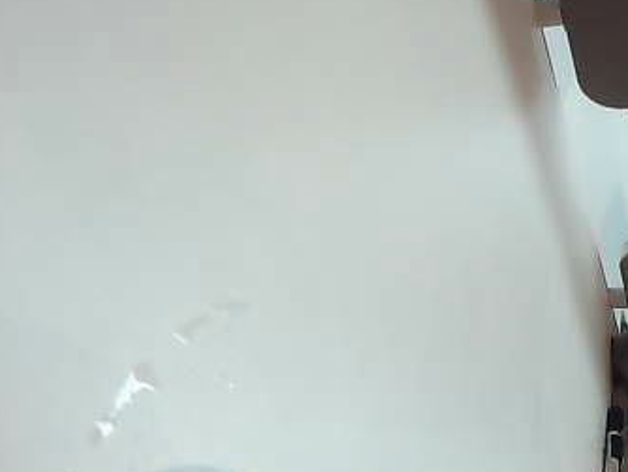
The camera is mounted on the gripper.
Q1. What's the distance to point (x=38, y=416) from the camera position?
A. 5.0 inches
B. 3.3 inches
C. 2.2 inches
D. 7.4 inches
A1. D. 7.4 inches

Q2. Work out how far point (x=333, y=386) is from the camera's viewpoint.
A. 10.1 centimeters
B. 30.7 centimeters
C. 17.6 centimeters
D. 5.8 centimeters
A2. B. 30.7 centimeters

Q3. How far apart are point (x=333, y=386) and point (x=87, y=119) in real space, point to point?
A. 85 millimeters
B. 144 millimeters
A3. B. 144 millimeters

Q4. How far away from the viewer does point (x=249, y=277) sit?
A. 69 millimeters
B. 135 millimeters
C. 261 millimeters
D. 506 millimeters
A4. C. 261 millimeters

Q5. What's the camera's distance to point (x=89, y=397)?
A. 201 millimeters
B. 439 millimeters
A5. A. 201 millimeters

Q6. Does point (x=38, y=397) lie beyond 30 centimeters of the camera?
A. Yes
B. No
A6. B. No

